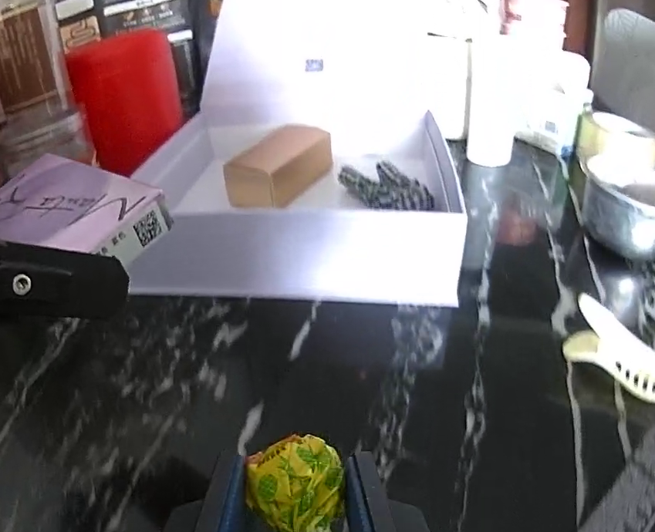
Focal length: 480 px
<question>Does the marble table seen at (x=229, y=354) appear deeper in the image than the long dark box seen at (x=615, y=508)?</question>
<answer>yes</answer>
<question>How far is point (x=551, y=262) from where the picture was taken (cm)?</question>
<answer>Roughly 31 cm.</answer>
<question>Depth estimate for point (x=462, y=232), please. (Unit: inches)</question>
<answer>About 10 in.</answer>
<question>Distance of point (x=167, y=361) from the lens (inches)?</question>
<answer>Somewhere near 10 in.</answer>
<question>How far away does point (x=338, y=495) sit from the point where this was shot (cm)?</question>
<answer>Maybe 10 cm.</answer>
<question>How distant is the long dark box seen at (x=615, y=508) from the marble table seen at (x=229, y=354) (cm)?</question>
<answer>I get 20 cm.</answer>
